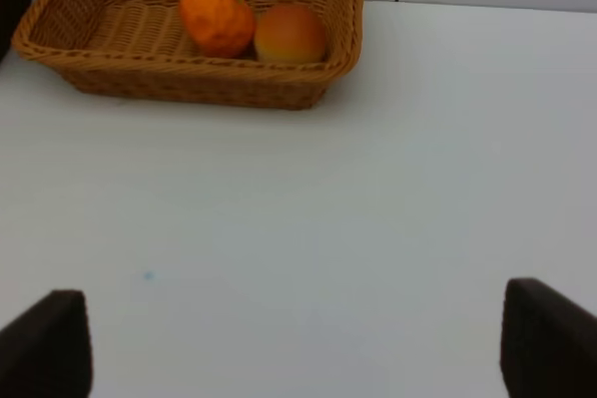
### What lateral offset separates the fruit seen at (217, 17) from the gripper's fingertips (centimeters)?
5.0 cm to the left

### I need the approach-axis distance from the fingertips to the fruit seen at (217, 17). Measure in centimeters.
40.9 cm

